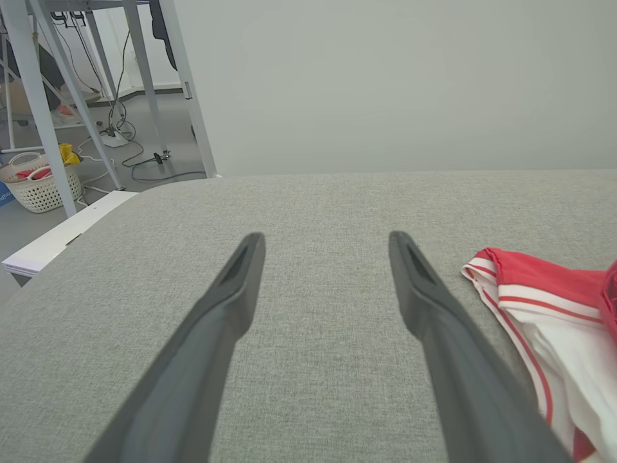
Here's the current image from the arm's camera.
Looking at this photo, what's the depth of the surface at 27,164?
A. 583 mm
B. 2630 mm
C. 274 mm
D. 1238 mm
D

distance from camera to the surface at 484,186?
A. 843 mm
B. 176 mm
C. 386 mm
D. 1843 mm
C

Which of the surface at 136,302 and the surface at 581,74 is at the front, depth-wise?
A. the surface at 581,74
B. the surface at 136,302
B

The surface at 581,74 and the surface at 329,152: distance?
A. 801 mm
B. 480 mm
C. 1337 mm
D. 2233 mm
B

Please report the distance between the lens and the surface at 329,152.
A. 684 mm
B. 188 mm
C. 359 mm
A

